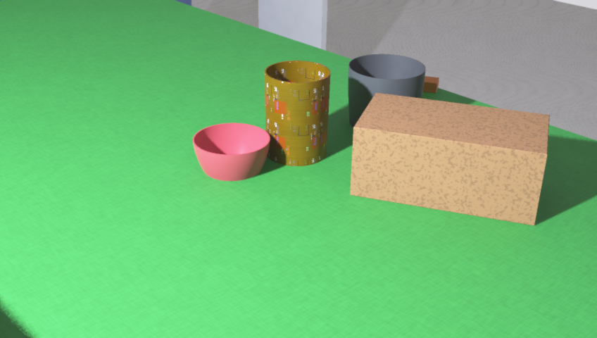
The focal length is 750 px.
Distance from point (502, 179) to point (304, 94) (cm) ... 29.2
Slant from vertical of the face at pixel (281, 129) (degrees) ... 1
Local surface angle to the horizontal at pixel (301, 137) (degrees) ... 89
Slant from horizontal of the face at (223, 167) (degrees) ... 75
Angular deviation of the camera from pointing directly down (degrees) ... 63
